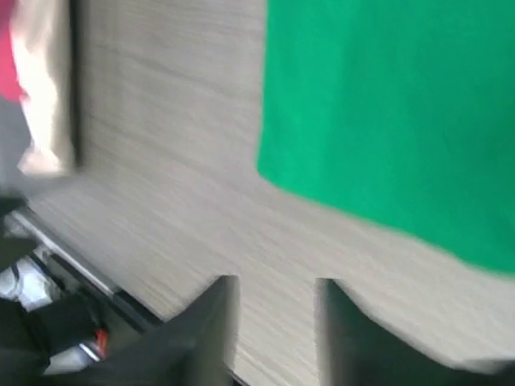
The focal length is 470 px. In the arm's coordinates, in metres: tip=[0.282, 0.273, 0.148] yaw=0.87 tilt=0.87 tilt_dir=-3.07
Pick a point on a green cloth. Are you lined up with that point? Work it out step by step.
Green cloth: at (465, 96)
Going straight down, the gripper lands at: (435, 209)
Gap right in the picture ≈ 0.009 m
Gap up in the picture ≈ 0.056 m
Picture right, in the arm's axes = (cos(yaw), sin(yaw)) = (cos(0.87), sin(0.87)) = (0.645, 0.764)
Picture up, in the arm's axes = (-sin(yaw), cos(yaw)) = (-0.764, 0.645)
Move = gap right × picture right + gap up × picture up = 0.009 × (0.645, 0.764) + 0.056 × (-0.764, 0.645) = (-0.037, 0.043) m
Goal = tip + move = (0.282, 0.273) + (-0.037, 0.043) = (0.245, 0.316) m
Length of the move = √((-0.037)² + 0.043²) = 0.057 m
Lined up (within 0.02 m)? 0.057 ≥ 0.02, so no
